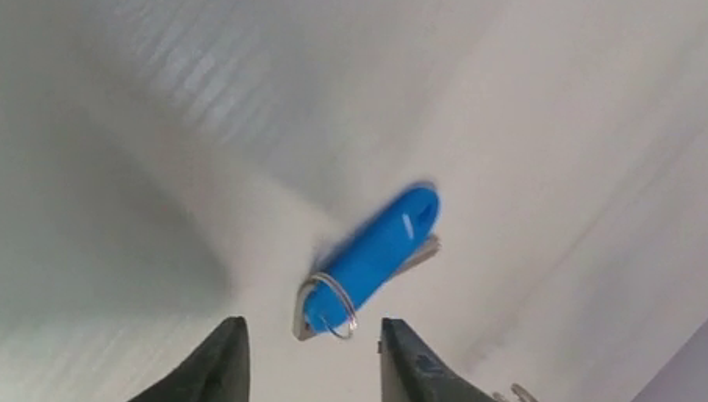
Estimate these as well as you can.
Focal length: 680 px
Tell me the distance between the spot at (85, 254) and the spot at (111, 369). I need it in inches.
approx. 1.4 inches
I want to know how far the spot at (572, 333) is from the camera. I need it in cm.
approx. 39.4 centimetres
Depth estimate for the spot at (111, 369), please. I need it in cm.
approx. 13.9 centimetres
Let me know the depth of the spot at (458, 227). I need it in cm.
approx. 21.1 centimetres
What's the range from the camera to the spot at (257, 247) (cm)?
approx. 14.9 centimetres
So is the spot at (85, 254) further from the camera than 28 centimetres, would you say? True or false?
false
